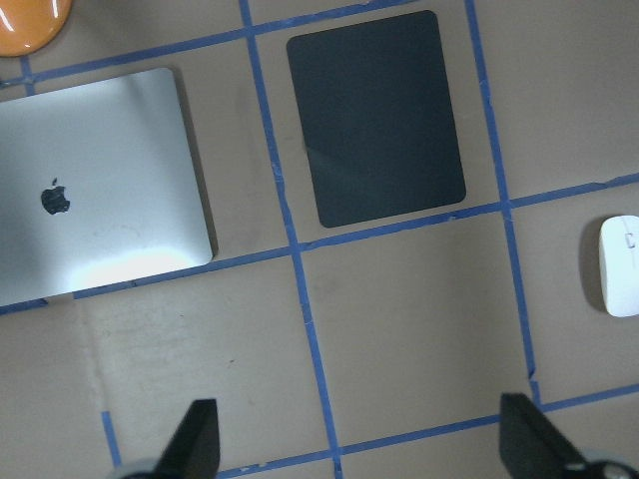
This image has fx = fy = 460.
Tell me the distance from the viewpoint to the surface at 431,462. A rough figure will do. 54 cm
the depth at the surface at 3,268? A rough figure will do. 51 cm
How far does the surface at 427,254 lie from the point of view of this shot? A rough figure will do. 52 cm
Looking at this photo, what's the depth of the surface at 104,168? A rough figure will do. 50 cm
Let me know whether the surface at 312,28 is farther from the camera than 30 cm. Yes
